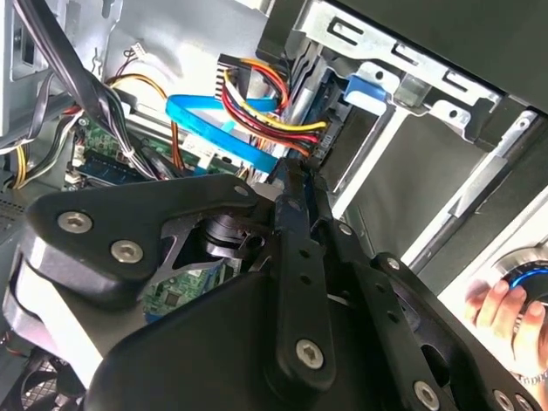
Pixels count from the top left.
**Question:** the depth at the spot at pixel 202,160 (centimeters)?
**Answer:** 26.5

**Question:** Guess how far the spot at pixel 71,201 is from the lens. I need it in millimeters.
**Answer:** 74

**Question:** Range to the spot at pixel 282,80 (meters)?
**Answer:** 0.194

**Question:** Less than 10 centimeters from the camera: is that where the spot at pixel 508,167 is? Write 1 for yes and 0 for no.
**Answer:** 0

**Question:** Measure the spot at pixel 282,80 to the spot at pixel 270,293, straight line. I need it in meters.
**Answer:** 0.145

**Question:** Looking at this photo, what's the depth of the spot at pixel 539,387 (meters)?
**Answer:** 0.425

